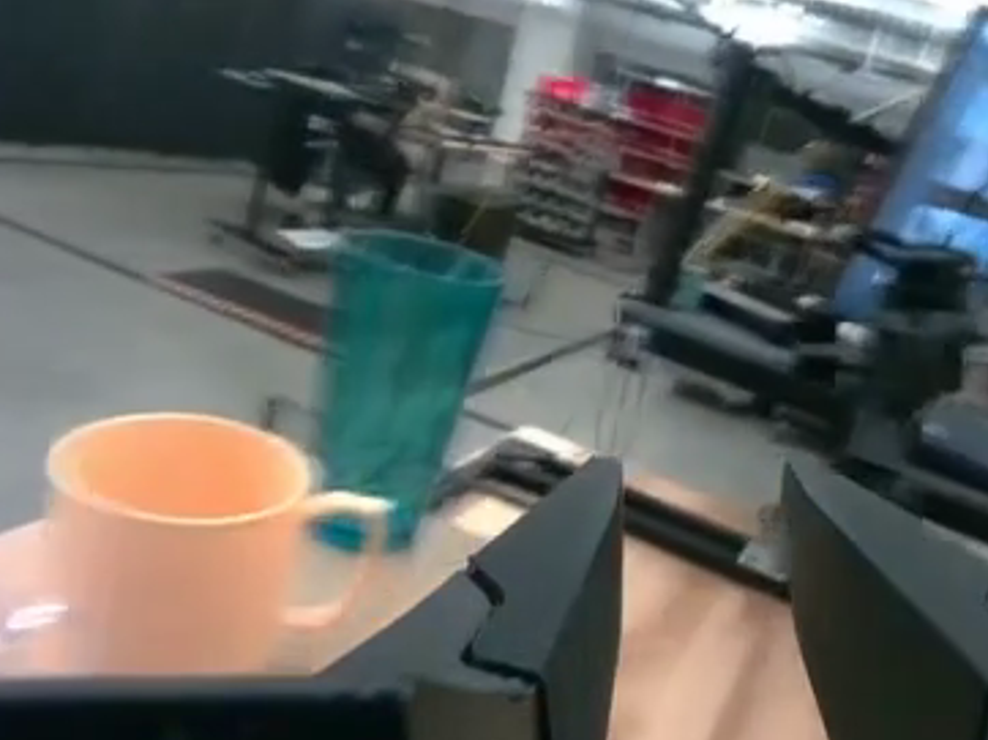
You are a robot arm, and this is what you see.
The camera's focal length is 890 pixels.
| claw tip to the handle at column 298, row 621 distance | 30 cm |
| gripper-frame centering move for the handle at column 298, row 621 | left by 14 cm, down by 17 cm |
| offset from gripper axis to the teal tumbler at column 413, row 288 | left by 11 cm, down by 6 cm |
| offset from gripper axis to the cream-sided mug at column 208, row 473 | left by 17 cm, down by 11 cm |
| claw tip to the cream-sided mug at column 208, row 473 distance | 29 cm |
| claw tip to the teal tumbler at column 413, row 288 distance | 33 cm |
